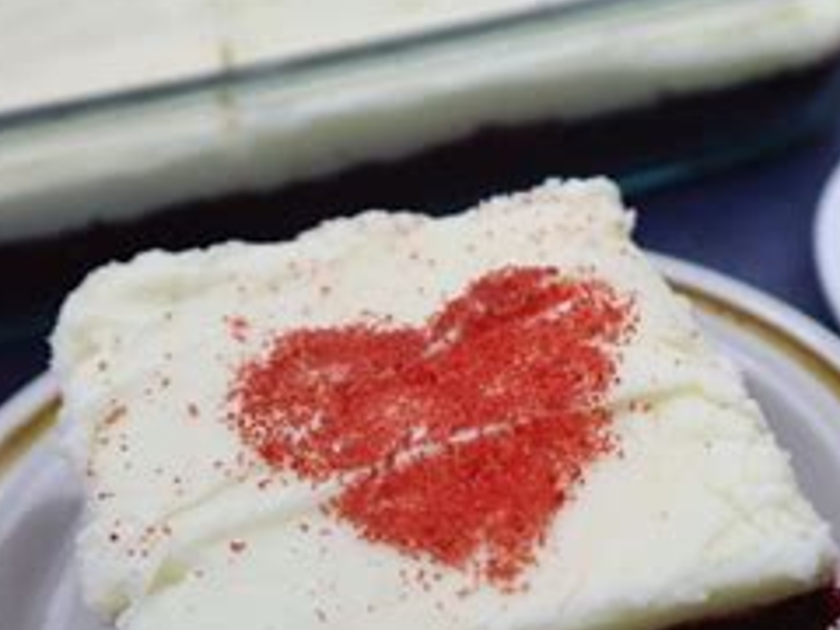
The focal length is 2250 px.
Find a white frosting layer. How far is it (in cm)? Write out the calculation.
Location: (334, 596)
Edges: (82, 533), (775, 449)
Size in pixels = sqrt((775 - 82)^2 + (533 - 449)^2) = 698 px
Real size ≈ 7.6 cm
Distance from the camera = focal length * real size / size in pixels = 2250 * 7.6 / 698 = 24.5 cm
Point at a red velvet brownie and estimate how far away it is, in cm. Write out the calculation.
Location: (428, 540)
Edges: (85, 540), (827, 533)
Size in pixels = sqrt((827 - 85)^2 + (540 - 533)^2) = 742 px
Real size ≈ 8.2 cm
Distance from the camera = focal length * real size / size in pixels = 2250 * 8.2 / 742 = 24.9 cm
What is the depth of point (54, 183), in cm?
31.7
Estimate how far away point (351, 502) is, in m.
0.247
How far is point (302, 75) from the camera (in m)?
0.316
